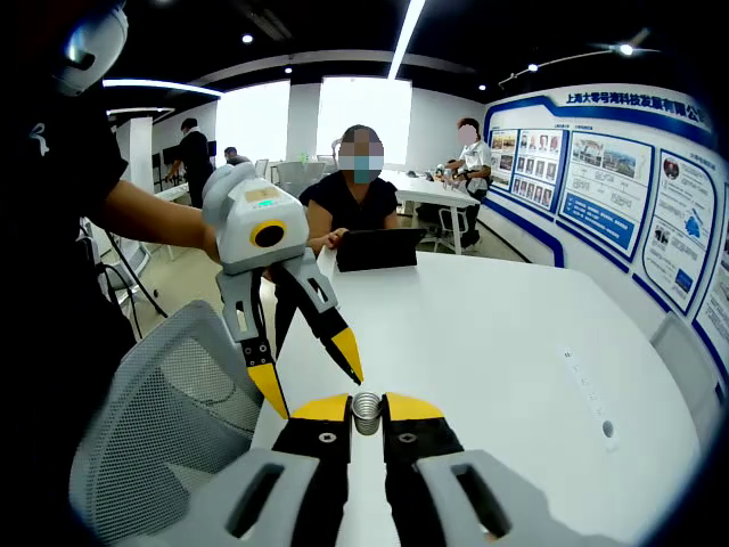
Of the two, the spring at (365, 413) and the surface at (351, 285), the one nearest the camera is the spring at (365, 413).
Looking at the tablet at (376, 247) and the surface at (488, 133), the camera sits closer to the tablet at (376, 247).
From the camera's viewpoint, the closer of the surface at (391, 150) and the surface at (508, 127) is the surface at (508, 127).
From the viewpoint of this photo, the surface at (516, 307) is 0.54 m away.
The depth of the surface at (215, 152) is 3.85 m.
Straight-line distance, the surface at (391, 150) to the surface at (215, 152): 3.73 m.
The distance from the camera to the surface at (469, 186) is 2.28 m.
